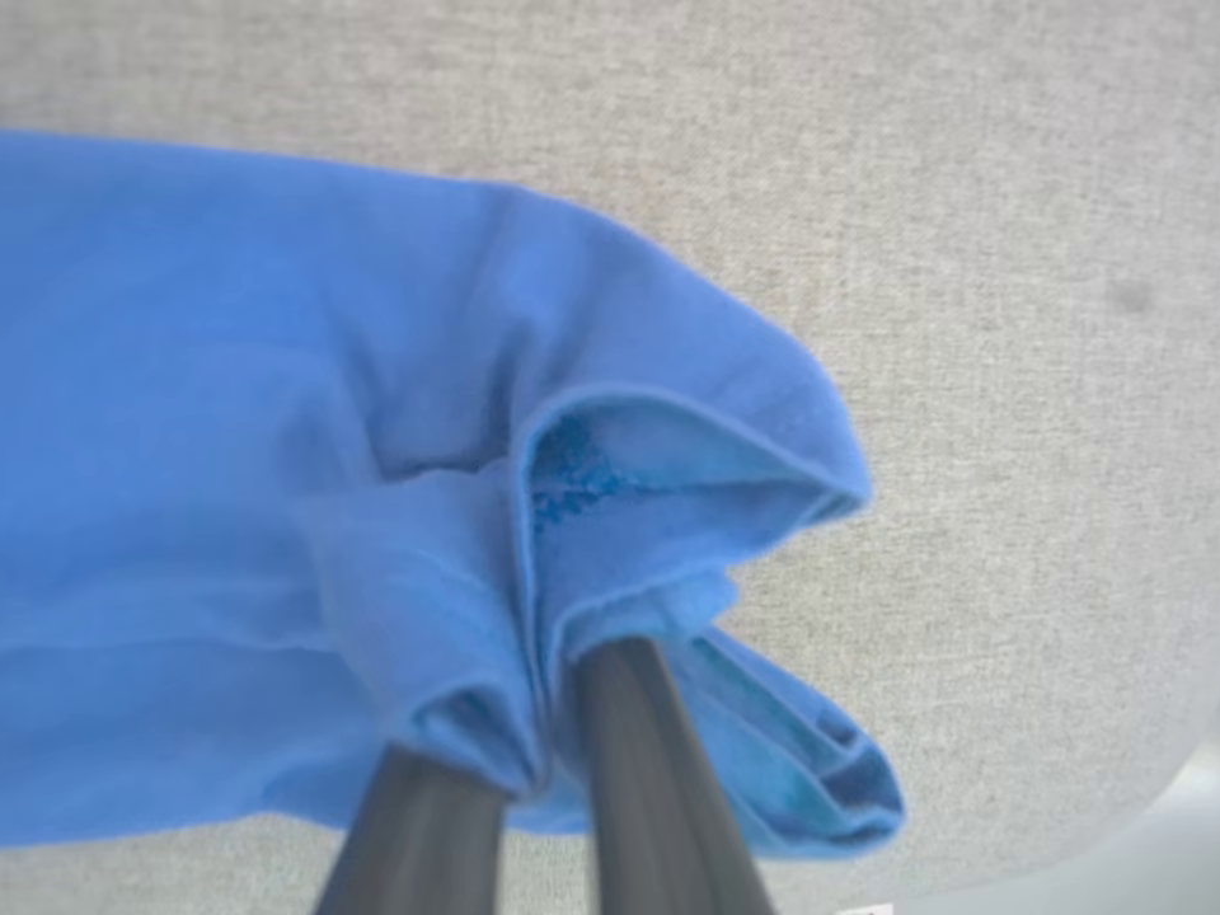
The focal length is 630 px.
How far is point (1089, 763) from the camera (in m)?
0.169
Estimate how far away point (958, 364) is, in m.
0.140
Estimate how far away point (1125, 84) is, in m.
0.137
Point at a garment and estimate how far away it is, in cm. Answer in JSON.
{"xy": [90, 445], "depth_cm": 10.8}
